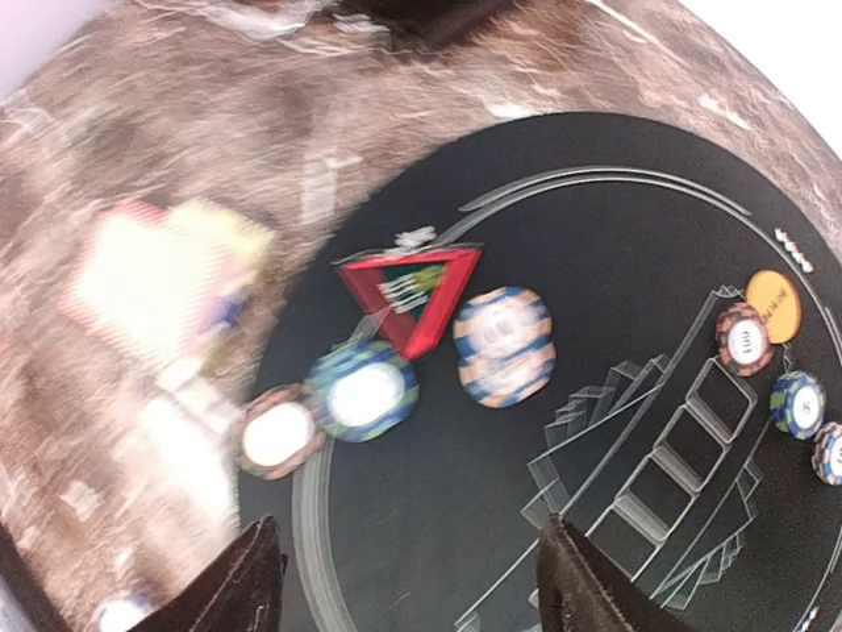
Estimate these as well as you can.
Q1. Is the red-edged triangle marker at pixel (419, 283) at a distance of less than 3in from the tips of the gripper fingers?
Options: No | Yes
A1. No

